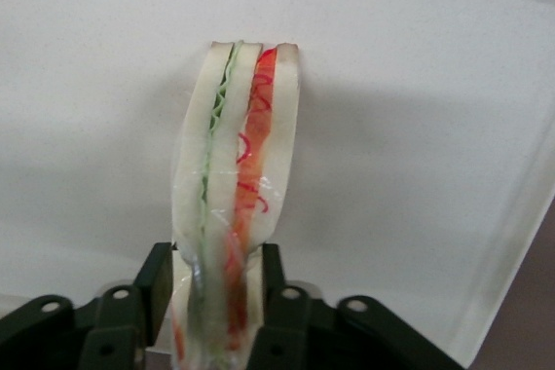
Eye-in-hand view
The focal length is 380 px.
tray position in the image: (59, 97)
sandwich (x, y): (239, 147)
